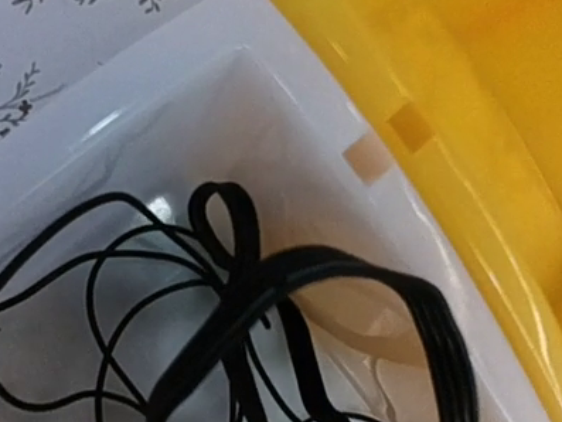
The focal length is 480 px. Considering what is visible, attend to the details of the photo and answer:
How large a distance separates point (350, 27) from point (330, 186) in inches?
1.04

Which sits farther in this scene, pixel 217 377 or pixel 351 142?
pixel 217 377

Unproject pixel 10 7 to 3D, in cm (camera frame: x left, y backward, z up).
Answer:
(8.6, -13.0, 6.7)

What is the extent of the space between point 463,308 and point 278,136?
0.043 metres

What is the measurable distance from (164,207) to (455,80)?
0.122 meters

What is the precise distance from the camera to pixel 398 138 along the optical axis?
76 millimetres

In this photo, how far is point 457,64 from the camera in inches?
7.06

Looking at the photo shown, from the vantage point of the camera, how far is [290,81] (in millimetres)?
72

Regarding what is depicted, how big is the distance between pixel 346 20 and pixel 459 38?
0.406ft

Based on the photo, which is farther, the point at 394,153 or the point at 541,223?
the point at 541,223

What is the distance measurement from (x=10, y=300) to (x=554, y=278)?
0.676ft

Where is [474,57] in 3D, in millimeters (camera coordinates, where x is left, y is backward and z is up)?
(-78, -177, 61)

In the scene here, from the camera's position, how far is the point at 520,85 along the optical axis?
0.168 meters

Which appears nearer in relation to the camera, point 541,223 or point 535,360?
point 535,360

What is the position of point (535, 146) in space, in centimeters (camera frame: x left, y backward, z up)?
(-10.6, -18.0, 2.7)

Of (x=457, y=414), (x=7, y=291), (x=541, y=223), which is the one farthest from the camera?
(x=541, y=223)

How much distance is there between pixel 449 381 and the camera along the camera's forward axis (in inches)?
2.87

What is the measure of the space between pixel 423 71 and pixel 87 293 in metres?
0.141

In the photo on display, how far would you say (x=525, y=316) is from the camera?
0.266 ft

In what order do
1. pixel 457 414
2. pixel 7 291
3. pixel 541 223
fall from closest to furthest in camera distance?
pixel 457 414, pixel 7 291, pixel 541 223

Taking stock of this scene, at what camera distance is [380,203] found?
0.246 ft

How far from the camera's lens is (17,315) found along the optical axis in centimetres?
12.0

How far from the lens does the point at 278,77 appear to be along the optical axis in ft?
0.236
